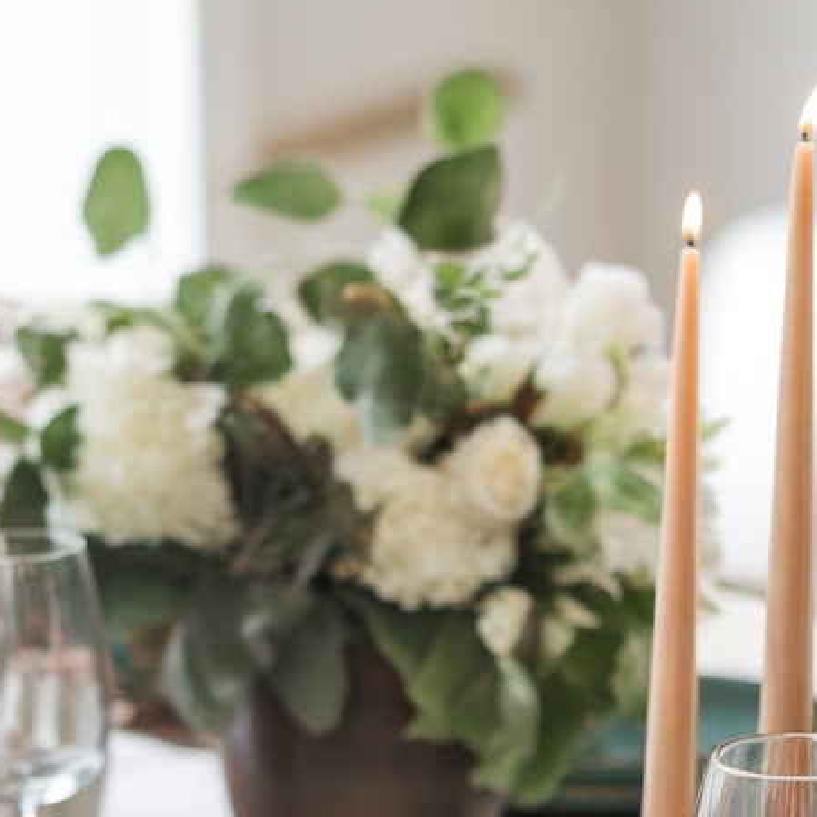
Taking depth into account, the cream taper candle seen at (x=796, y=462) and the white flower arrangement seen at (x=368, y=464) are 0.3m apart.
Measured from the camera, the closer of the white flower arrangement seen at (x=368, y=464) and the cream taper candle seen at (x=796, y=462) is the cream taper candle.
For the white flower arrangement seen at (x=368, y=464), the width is 0.3m.
